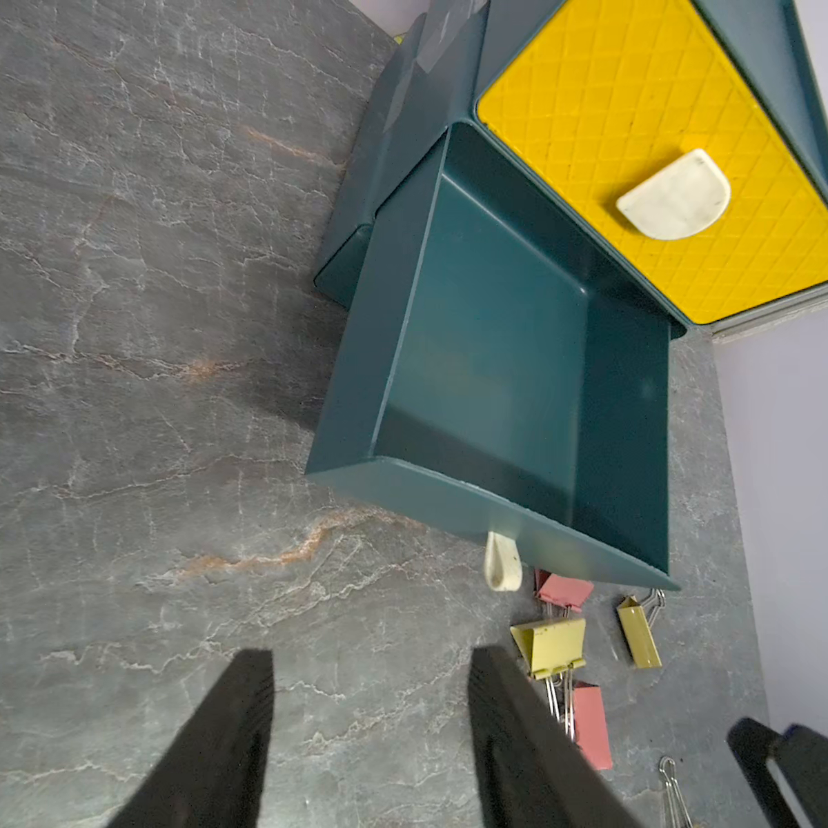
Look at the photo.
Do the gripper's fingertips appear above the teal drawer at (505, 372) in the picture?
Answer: No.
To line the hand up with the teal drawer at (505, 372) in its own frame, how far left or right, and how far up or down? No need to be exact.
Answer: Right 9 cm / down 2 cm.
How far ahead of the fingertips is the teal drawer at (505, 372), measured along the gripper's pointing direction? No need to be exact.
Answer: 20 cm.
